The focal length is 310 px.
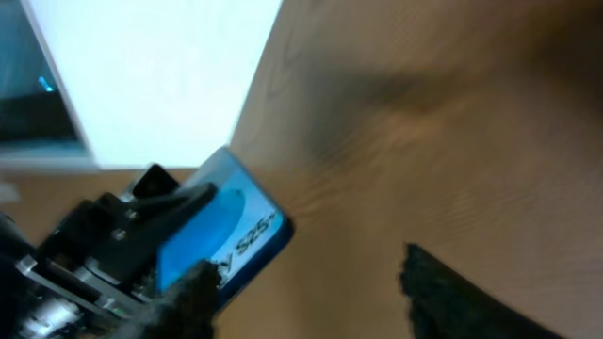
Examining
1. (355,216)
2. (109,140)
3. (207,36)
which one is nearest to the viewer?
(355,216)

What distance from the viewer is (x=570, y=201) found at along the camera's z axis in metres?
0.142

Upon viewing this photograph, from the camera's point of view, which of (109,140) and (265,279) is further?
(109,140)

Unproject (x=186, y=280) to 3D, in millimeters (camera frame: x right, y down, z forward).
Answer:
(-29, 29, 80)

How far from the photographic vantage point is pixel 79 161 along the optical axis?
83.8 centimetres

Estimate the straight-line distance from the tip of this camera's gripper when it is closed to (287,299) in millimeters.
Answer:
381

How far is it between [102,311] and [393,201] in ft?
0.718

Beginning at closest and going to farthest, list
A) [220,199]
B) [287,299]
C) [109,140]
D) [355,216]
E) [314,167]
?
[220,199]
[355,216]
[314,167]
[287,299]
[109,140]

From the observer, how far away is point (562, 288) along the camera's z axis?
0.145 metres

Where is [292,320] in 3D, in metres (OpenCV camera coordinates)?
(-0.008, 0.214, 0.427)

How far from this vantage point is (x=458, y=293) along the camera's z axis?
6.3 cm

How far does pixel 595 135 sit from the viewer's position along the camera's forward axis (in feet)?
0.443

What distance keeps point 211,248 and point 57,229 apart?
11.1cm

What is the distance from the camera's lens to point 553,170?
0.149 meters

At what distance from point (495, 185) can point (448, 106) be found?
0.061 metres

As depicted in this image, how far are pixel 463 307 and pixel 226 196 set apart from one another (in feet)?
0.510

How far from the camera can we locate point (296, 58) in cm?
44.0

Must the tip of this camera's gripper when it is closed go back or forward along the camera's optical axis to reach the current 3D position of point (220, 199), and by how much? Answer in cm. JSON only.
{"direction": "forward", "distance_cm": 10.0}

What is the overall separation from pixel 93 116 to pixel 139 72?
0.633ft

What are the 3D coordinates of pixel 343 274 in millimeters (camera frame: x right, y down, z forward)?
(46, 110, 315)

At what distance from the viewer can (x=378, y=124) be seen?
10.73 inches

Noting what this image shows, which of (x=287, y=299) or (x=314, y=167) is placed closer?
(x=314, y=167)

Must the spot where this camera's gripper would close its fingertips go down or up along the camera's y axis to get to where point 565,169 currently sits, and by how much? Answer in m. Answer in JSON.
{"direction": "up", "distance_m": 0.034}

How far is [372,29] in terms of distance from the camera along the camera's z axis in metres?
0.282

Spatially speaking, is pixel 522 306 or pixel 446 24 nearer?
pixel 522 306

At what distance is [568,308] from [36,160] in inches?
41.95

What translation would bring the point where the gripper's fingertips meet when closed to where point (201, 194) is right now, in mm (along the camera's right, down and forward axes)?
(-62, -18, 100)
